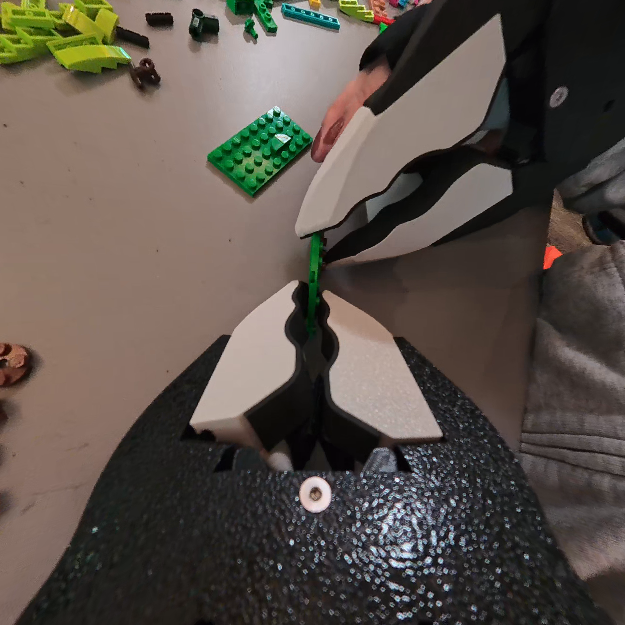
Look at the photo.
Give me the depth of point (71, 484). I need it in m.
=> roughly 0.096m
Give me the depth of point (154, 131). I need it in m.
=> roughly 0.142m
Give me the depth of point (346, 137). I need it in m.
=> roughly 0.098m
